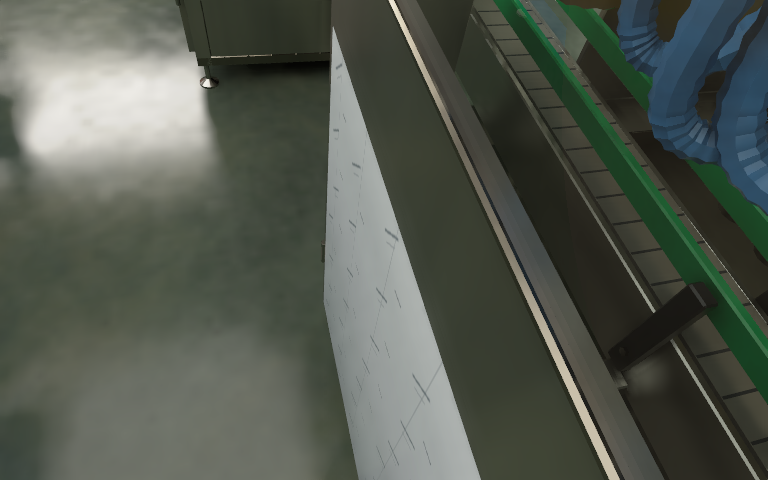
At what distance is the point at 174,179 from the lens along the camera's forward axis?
5.052ft

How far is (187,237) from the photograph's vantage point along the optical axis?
55.89 inches

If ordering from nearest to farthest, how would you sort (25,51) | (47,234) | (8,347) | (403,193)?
(403,193), (8,347), (47,234), (25,51)

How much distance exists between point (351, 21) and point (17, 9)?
2146 millimetres

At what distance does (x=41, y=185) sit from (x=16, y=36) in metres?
0.811

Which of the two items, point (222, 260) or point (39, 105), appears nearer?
point (222, 260)

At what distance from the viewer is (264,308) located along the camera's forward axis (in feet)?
4.319

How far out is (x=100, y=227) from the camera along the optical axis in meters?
1.405

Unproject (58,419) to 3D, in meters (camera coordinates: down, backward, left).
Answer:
(0.404, -1.099, 0.732)

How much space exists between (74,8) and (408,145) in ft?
7.374

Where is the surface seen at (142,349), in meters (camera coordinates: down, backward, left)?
(0.272, -1.213, 0.600)

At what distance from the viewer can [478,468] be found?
32.5 cm

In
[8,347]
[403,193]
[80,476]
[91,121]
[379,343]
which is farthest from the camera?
[91,121]

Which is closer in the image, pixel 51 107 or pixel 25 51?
pixel 51 107

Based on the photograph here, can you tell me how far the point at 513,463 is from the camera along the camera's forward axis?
0.271 meters

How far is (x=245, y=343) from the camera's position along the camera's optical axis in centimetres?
125.3

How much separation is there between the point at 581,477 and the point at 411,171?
9.47 inches

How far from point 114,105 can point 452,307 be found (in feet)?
5.783

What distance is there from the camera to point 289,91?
6.081 ft

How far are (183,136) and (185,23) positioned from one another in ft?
1.227

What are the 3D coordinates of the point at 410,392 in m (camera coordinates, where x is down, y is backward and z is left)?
(0.148, -0.474, -0.026)

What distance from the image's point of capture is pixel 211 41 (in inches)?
65.90

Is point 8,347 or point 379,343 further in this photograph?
point 8,347
